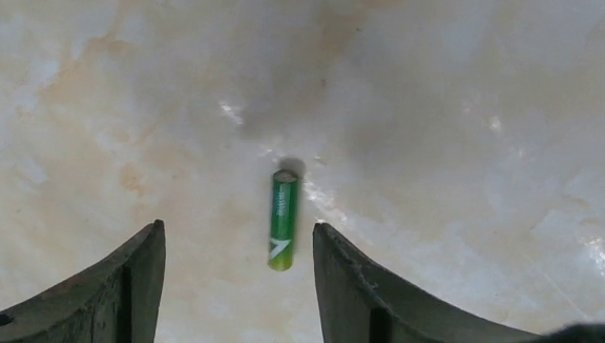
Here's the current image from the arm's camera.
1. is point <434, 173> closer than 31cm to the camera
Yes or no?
Yes.
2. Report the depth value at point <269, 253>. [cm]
18.3cm.
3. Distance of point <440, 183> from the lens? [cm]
16.4cm from the camera.
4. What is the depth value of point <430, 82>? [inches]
About 5.8in from the camera.
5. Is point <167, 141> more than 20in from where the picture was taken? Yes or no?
No.
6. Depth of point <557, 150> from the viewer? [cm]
15.0cm from the camera.
